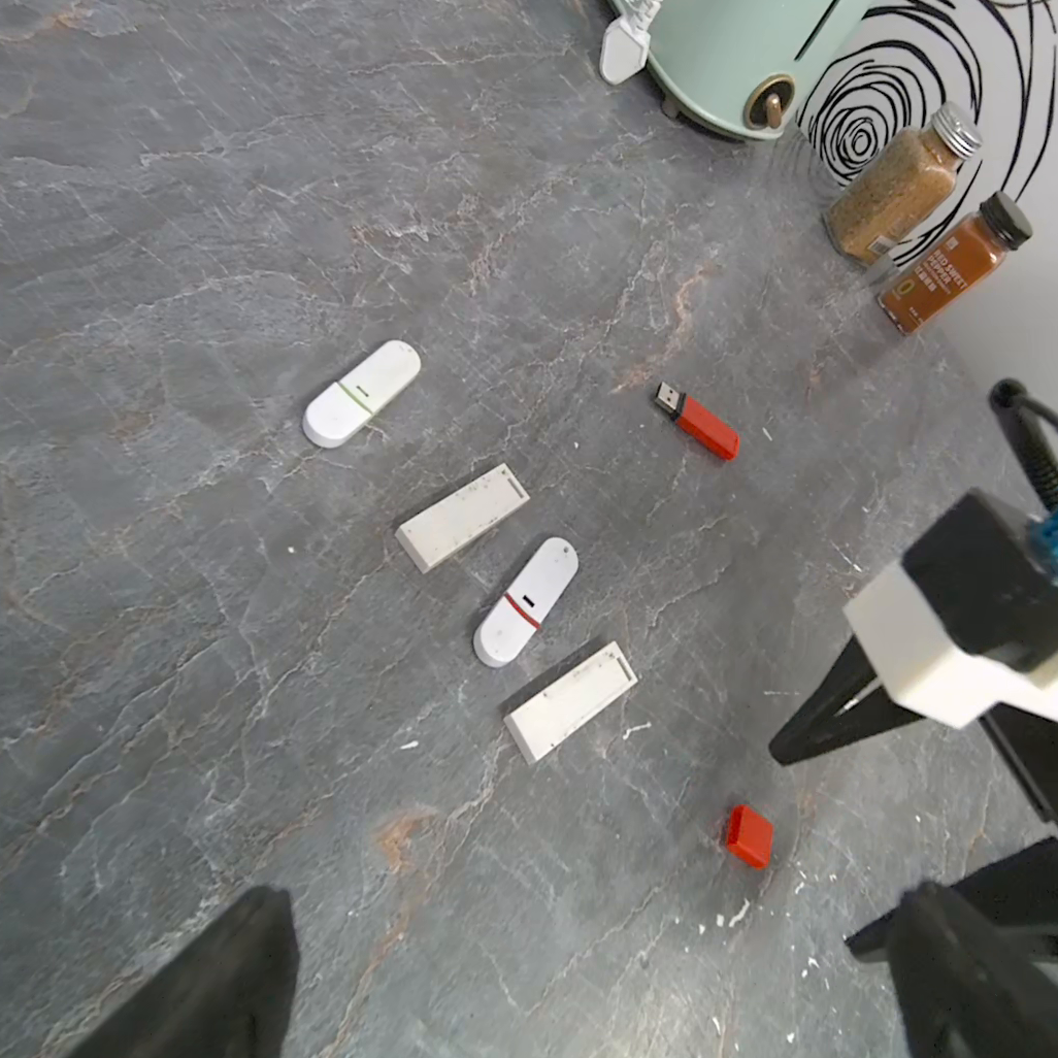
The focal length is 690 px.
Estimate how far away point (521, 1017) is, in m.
0.208
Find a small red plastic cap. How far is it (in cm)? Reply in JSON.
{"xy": [752, 831], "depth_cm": 27.3}
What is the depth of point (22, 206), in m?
0.230
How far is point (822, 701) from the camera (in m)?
0.265
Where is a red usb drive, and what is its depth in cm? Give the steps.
Pixel: (675, 405)
Endpoints: (656, 389), (736, 452)
Apparent size = √((736 − 656)² + (452 − 389)²) = 102 px
True size ≈ 5.4 cm
Distance from the camera = focal length × true size ÷ apparent size = 690 × 5.4 ÷ 102 = 36.5 cm
